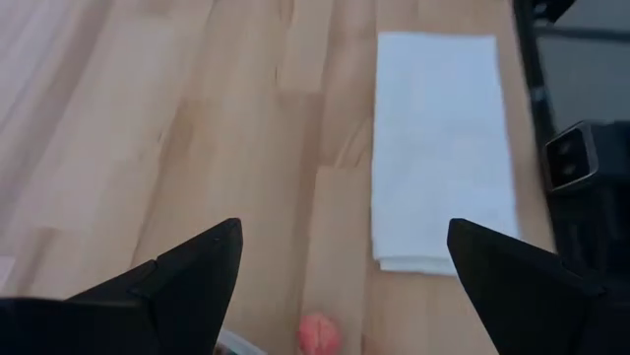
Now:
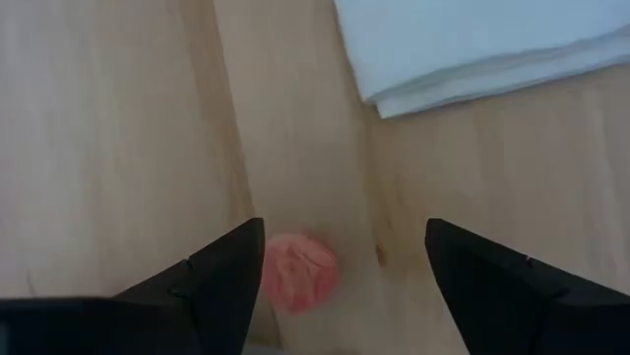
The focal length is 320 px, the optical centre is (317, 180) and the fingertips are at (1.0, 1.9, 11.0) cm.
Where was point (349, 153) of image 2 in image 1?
[359, 282]
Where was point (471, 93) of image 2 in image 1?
[427, 271]
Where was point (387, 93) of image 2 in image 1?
[386, 258]
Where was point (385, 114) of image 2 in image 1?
[382, 268]
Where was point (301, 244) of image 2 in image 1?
[325, 321]
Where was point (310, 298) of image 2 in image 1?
[324, 350]
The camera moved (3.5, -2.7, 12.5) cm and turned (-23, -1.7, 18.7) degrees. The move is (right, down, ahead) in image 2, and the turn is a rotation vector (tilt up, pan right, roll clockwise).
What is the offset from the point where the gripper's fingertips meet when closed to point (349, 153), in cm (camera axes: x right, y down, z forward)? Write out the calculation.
In image 1: (359, 282)
Lens distortion: small
Without the rotation = (359, 282) rotated by (23, 1.7, -18.7) degrees = (376, 133)
Shift in x = 376 - 349 = 27 px
Pixels from centre = 376 - 317 = 59 px
Depth = (focal length × move right - pixels from centre × move ahead) / shift = (320 × 3.5 - 59 × 12.5) / 27 = (1120 - 737.5) / 27 = 382.5 / 27 = 14.2 cm
Right of the camera = (x - centre x) × depth / focal length = (349 - 317) × 14.2 / 320 = 1.4 cm
Down from the camera = (y - centre y) × depth / focal length = (153 - 180) × 14.2 / 320 = -1.2 cm
Offset = (right, down, depth) - fingertips = (1.4, -1.2, 14.2) - (1.0, 1.9, 11.0) = (0.4, -3.1, 3.2) cm
Between the fingers? no
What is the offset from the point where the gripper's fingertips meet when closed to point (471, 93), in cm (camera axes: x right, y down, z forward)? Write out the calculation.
In image 1: (427, 271)
Lens distortion: small
Without the rotation = (427, 271) rotated by (23, 1.7, -18.7) degrees = (439, 101)
Shift in x = 439 - 471 = -32 px
Pixels from centre = 439 - 317 = 122 px
Depth = (focal length × move right - pixels from centre × move ahead) / shift = (320 × 3.5 - 122 × 12.5) / (-32) = (1120 - 1525) / (-32) = -405 / (-32) = 12.7 cm
Right of the camera = (x - centre x) × depth / focal length = (471 - 317) × 12.7 / 320 = 6.1 cm
Down from the camera = (y - centre y) × depth / focal length = (93 - 180) × 12.7 / 320 = -3.5 cm
Offset = (right, down, depth) - fingertips = (6.1, -3.5, 12.7) - (1.0, 1.9, 11.0) = (5.1, -5.4, 1.7) cm
Between the fingers? no
